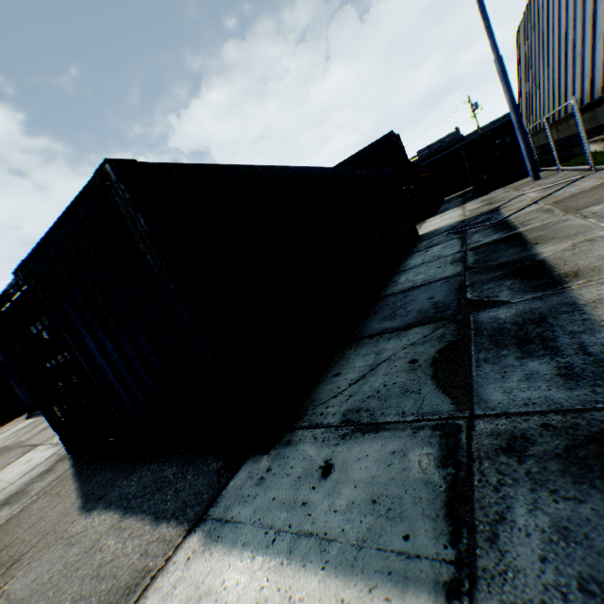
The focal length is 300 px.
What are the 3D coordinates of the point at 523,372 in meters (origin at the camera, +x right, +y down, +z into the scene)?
(1.81, 0.57, 2.46)

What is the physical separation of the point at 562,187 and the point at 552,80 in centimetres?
1700

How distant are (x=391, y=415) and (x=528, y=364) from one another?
1.21 metres

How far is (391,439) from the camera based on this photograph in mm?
2422

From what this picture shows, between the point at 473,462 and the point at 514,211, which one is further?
the point at 514,211

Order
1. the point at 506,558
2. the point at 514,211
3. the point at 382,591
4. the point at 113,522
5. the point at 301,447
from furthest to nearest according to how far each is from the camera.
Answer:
1. the point at 514,211
2. the point at 113,522
3. the point at 301,447
4. the point at 382,591
5. the point at 506,558

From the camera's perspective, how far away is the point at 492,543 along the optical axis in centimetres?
147

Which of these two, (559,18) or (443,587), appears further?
(559,18)

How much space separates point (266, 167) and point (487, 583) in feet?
15.7

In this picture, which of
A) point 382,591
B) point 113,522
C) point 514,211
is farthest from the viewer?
point 514,211

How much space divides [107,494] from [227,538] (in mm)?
2430

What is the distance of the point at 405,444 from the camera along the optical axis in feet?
7.54

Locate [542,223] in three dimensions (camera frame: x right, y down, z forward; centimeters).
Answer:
(501, -165, 630)

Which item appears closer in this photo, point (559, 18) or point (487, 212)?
point (487, 212)

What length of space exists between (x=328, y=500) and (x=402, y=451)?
640mm

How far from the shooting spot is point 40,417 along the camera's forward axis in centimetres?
1250

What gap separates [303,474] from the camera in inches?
98.2

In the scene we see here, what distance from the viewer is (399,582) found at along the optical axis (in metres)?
1.49

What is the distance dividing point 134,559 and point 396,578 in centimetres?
217

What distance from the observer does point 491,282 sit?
14.9ft

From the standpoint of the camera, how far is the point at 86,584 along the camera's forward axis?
2418 millimetres

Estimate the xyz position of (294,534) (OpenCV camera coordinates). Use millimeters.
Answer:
(-47, 1540, 1999)

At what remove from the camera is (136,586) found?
2.18 meters
